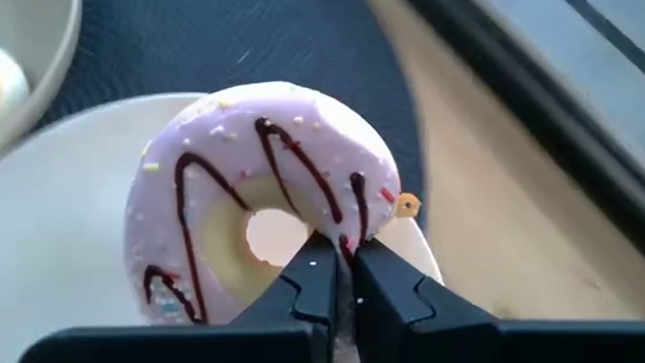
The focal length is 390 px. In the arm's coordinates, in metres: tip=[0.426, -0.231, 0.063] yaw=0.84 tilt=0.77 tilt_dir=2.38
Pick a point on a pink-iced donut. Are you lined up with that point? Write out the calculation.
Pink-iced donut: at (260, 200)
Where the gripper would land if it went straight down: (345, 242)
Gap right in the image ~ -0.023 m
Gap up in the image ~ 0.006 m
Image right, in the arm's axes = (cos(yaw), sin(yaw)) = (cos(0.84), sin(0.84)) = (0.667, 0.745)
Image up, in the arm's axes = (-sin(yaw), cos(yaw)) = (-0.745, 0.667)
Move = gap right * image right + gap up * image up = -0.023 * (0.667, 0.745) + 0.006 * (-0.745, 0.667) = (-0.020, -0.013) m
Target = tip + move = (0.426, -0.231) + (-0.020, -0.013) = (0.406, -0.244) m
Length of the move = sqrt((-0.020)**2 + (-0.013)**2) = 0.024 m
Lined up (within 0.02 m)? 0.024 >= 0.02, so no
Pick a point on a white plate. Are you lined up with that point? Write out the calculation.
White plate: at (27, 258)
Where the gripper would land if it went straight down: (345, 242)
Gap right in the image ~ -0.123 m
Gap up in the image ~ 0.004 m
Image right, in the arm's axes = (cos(yaw), sin(yaw)) = (cos(0.84), sin(0.84)) = (0.667, 0.745)
Image up, in the arm's axes = (-sin(yaw), cos(yaw)) = (-0.745, 0.667)
Move = gap right * image right + gap up * image up = -0.123 * (0.667, 0.745) + 0.004 * (-0.745, 0.667) = (-0.085, -0.089) m
Target = tip + move = (0.426, -0.231) + (-0.085, -0.089) = (0.341, -0.320) m
Length of the move = sqrt((-0.085)**2 + (-0.089)**2) = 0.123 m
Lined up (within 0.02 m)? 0.123 >= 0.02, so no
